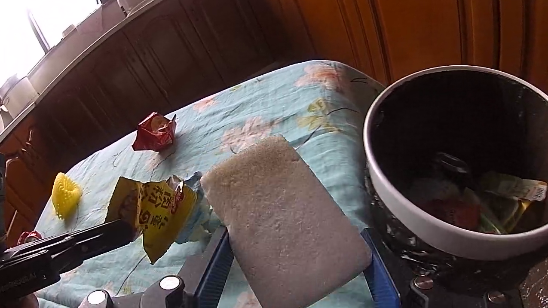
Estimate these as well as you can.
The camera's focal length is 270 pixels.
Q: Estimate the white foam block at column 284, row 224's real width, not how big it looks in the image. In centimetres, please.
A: 4.8 cm
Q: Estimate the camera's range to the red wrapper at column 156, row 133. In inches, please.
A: 14.6 in
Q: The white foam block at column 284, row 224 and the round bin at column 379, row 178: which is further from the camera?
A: The round bin
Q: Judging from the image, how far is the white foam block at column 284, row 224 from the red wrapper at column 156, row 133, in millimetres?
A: 344 mm
